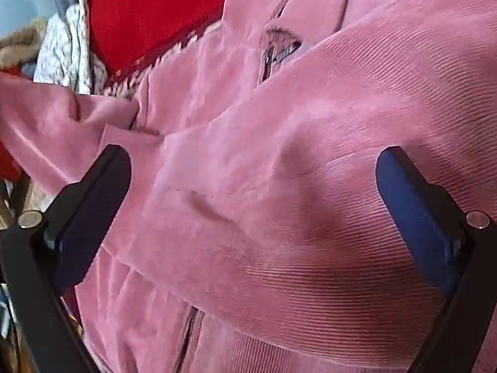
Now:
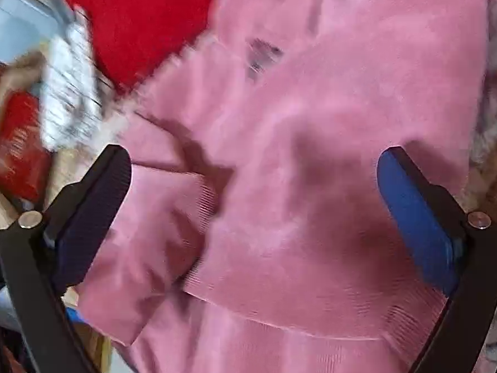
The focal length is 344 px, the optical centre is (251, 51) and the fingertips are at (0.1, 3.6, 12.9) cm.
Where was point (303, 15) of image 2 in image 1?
[327, 8]
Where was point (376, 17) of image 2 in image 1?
[411, 13]
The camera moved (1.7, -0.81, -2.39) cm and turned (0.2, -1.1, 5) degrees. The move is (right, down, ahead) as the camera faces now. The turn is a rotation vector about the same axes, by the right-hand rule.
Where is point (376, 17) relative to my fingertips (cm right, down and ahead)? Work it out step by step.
Same point in image 1: (411, 13)
Lens distortion: too large to triangulate
Estimated depth ≈ 16.9 cm
Right of the camera ≈ 6.5 cm
Down from the camera ≈ -1.7 cm
Offset = (right, down, depth) − fingertips = (6.5, -1.7, 16.9) − (0.1, 3.6, 12.9) = (6.4, -5.3, 4.0) cm
Between the fingers? no
